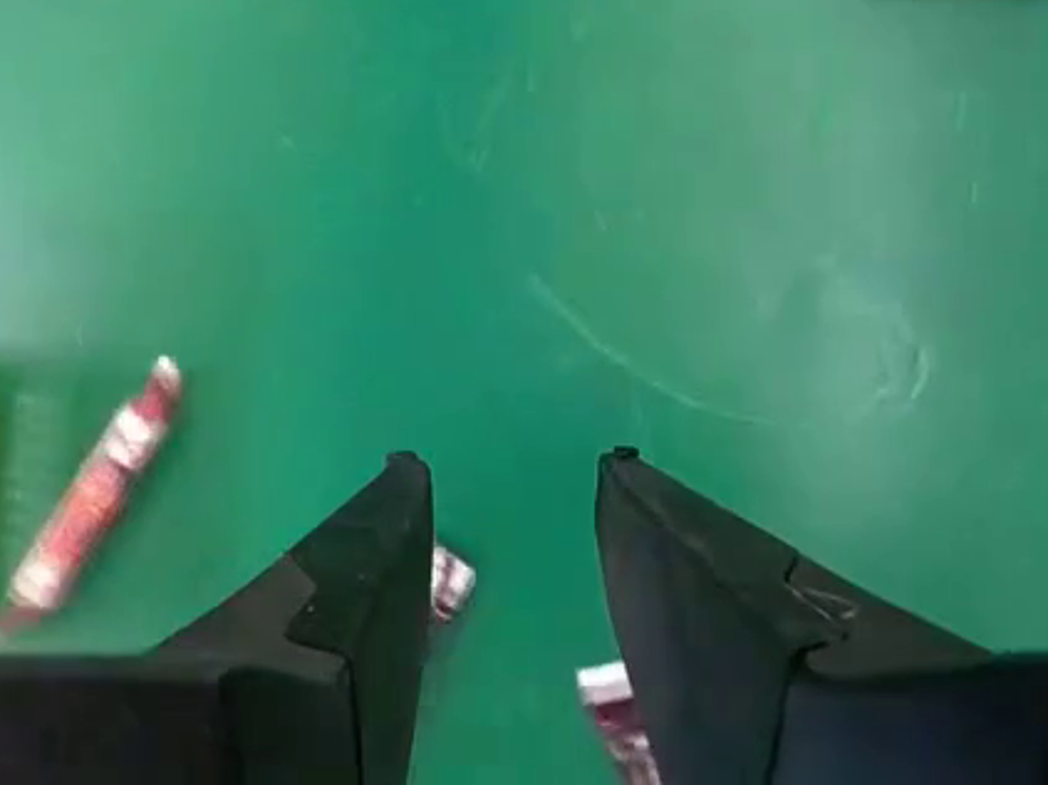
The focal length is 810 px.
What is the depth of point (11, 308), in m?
0.245
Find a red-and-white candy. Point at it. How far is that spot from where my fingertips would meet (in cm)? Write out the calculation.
Where the fingertips would meet: pixel (517, 487), depth ~ 11.0 cm
Red-and-white candy: pixel (95, 496), depth ~ 21.9 cm
Ahead = object depth - fingertip depth = 21.9 - 11.0 = 10.9 cm
Right of the fingertips ~ -10.5 cm
Down from the fingertips ~ 2.2 cm
Distance = sqrt(ahead**2 + right**2 + down**2) = sqrt(10.9**2 + (-10.5)**2 + 2.2**2) = 15.3 cm
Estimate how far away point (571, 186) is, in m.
0.202
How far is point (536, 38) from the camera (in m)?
0.209
